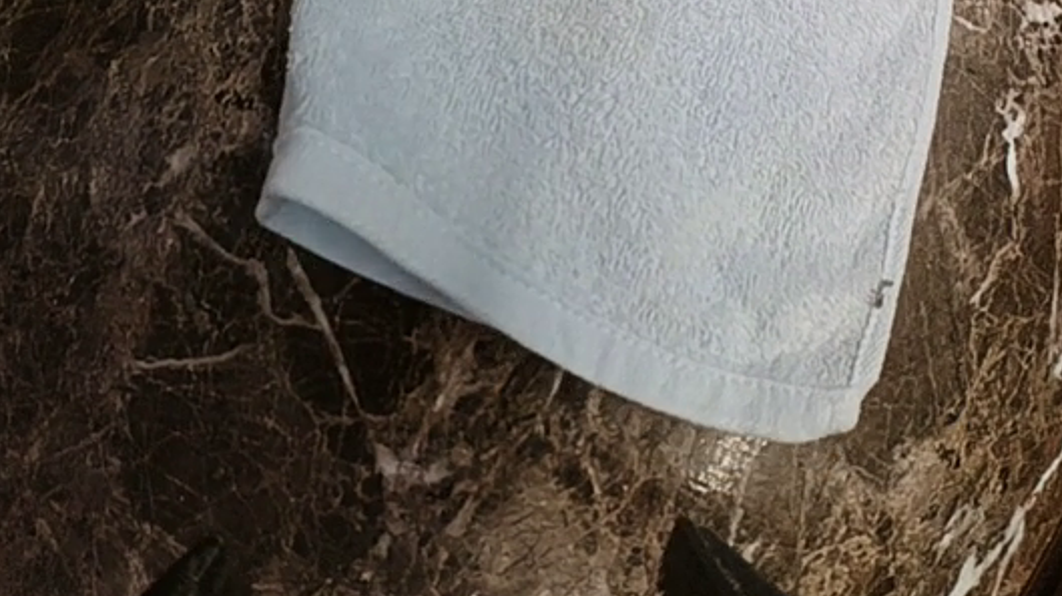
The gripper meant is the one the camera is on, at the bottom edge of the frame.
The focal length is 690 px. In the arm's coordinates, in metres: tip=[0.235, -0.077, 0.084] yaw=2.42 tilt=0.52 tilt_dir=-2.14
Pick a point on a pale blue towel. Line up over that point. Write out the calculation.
Pale blue towel: at (621, 13)
Where the gripper would land: (481, 448)
Gap right in the image ≈ 0.039 m
Gap up in the image ≈ 0.107 m
Image right, in the arm's axes = (cos(yaw), sin(yaw)) = (cos(2.42), sin(2.42)) = (-0.751, 0.661)
Image up, in the arm's axes = (-sin(yaw), cos(yaw)) = (-0.661, -0.751)
Move = gap right × image right + gap up × image up = 0.039 × (-0.751, 0.661) + 0.107 × (-0.661, -0.751) = (-0.100, -0.055) m
Goal = tip + move = (0.235, -0.077) + (-0.100, -0.055) = (0.135, -0.132) m
Length of the move = √((-0.100)² + (-0.055)²) = 0.114 m
Lined up already (within 0.02 m)? 0.114 ≥ 0.02, so no
